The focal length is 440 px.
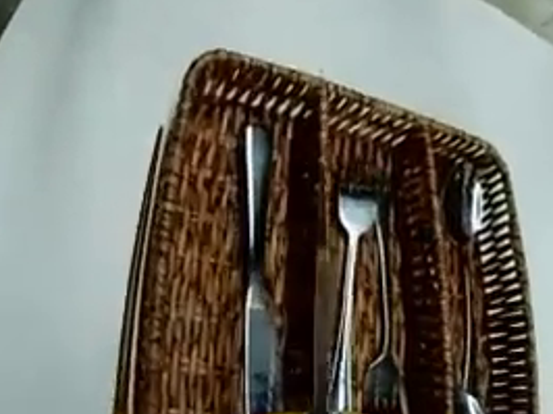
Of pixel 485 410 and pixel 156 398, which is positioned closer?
pixel 156 398

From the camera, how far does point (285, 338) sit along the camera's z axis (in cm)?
24.2

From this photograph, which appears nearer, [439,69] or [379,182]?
[379,182]

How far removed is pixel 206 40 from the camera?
1.050 feet

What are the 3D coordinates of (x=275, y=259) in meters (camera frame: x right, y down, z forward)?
(-0.001, 0.031, 0.262)

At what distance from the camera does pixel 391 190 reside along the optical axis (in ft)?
1.038

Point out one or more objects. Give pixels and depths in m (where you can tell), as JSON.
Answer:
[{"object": "wicker tray", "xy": [163, 283]}, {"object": "white counter", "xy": [44, 159], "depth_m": 0.237}, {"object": "knife", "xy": [325, 329]}]

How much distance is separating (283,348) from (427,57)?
0.341m

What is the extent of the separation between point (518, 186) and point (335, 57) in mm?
231

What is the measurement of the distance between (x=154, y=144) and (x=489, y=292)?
0.264 metres

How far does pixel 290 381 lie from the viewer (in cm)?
23.0

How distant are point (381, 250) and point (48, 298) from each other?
21.3 centimetres

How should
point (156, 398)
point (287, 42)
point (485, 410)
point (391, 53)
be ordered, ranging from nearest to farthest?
point (156, 398), point (485, 410), point (287, 42), point (391, 53)

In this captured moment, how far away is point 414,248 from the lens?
0.281m

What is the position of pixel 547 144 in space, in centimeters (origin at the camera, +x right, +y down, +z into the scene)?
(33.8, -8.3, 47.3)

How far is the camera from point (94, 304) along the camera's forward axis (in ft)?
0.715

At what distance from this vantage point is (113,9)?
0.299 m

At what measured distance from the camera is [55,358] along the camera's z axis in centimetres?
19.8
